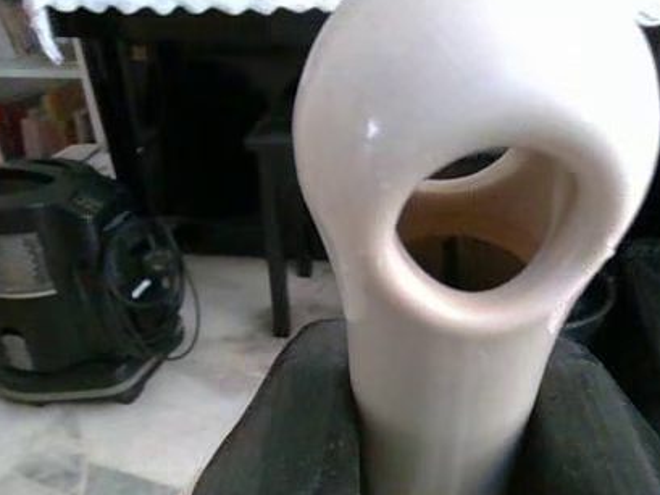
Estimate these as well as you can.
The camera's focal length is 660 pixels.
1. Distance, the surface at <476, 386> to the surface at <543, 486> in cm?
1.4 centimeters
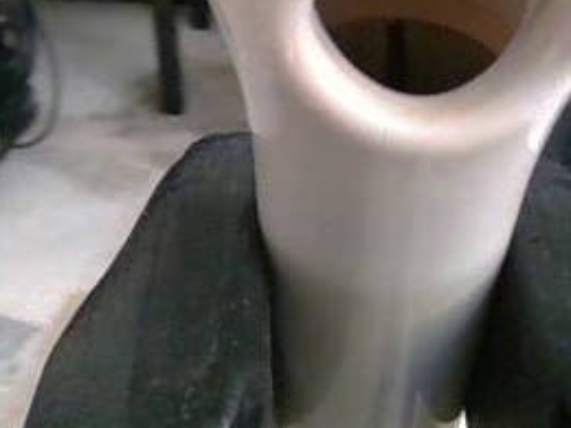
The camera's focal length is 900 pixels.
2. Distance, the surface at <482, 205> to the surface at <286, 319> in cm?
2.2 centimeters
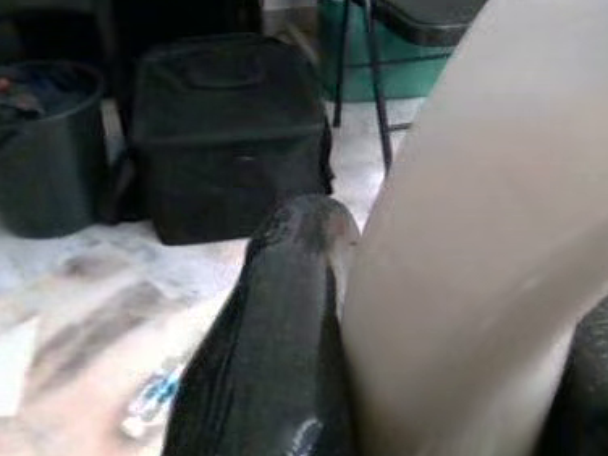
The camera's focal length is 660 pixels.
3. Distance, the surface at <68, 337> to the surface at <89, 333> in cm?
3.4 centimeters
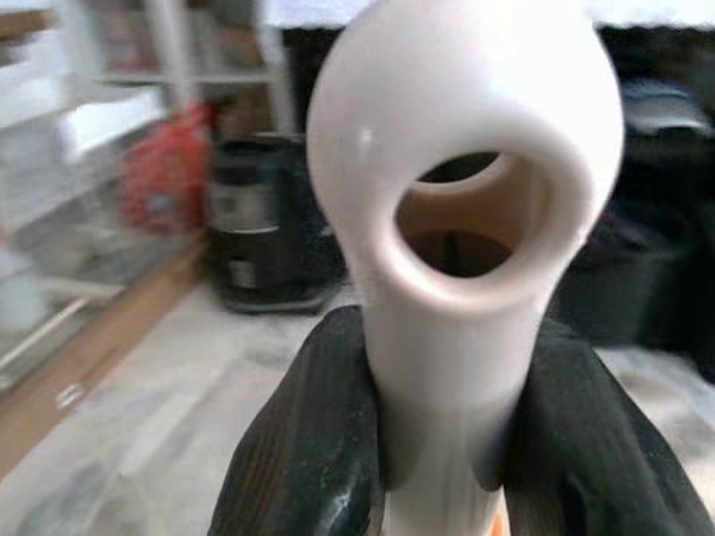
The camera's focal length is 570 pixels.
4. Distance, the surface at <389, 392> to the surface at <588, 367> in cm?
2.6 centimeters
